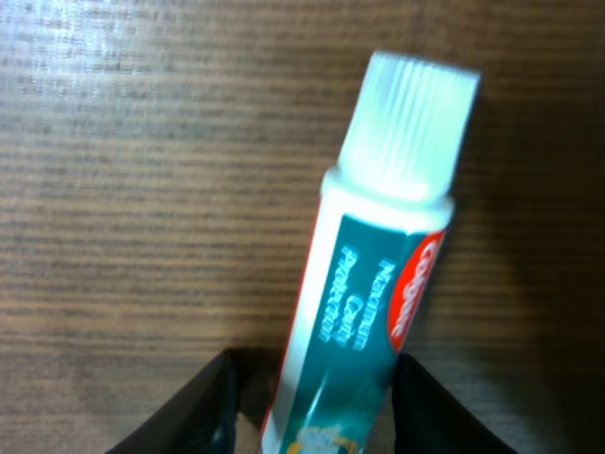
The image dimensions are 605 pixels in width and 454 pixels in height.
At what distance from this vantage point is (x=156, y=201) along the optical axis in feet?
0.278

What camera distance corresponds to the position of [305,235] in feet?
0.286

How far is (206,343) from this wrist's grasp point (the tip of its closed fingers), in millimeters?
27

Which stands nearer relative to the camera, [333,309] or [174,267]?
[333,309]

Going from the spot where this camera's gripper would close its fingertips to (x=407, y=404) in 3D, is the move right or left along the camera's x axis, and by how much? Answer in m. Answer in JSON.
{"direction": "right", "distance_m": 0.017}

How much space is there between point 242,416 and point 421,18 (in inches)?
3.95

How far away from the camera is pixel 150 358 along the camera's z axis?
3.92 inches

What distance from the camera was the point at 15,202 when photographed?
0.085 metres

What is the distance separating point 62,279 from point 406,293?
74 mm

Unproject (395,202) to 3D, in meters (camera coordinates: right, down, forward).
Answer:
(0.013, -0.004, 0.059)

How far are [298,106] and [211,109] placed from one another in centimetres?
1.6

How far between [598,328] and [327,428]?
0.232 ft

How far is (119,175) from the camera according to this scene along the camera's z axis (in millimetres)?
83

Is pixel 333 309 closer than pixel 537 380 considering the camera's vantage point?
Yes

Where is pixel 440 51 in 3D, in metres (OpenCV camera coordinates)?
(0.025, -0.032, 0.073)

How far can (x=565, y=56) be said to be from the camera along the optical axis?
0.238 feet

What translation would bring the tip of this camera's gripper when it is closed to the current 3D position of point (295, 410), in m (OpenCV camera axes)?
(-0.004, 0.000, -0.021)

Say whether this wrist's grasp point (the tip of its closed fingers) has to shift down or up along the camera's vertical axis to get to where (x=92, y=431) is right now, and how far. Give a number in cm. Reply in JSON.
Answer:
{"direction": "down", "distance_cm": 2.0}

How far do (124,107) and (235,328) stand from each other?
5.3cm

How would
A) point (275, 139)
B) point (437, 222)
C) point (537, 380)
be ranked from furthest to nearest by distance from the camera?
point (537, 380) > point (275, 139) > point (437, 222)

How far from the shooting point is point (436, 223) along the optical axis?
2.35 inches

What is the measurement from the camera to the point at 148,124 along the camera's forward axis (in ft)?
0.258

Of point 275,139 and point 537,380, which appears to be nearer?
point 275,139

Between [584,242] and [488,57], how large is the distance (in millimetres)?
46

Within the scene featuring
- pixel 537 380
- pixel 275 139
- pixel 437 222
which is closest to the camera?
pixel 437 222

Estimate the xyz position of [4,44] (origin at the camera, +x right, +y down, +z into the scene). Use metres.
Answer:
(-0.052, -0.032, 0.073)

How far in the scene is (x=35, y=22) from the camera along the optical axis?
0.236ft
